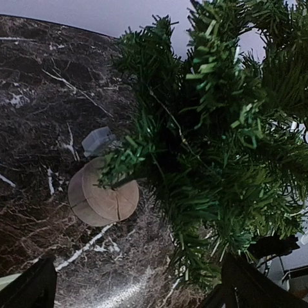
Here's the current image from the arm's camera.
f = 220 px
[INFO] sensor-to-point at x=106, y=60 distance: 502 mm
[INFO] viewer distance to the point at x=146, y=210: 388 mm
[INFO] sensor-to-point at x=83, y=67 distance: 435 mm
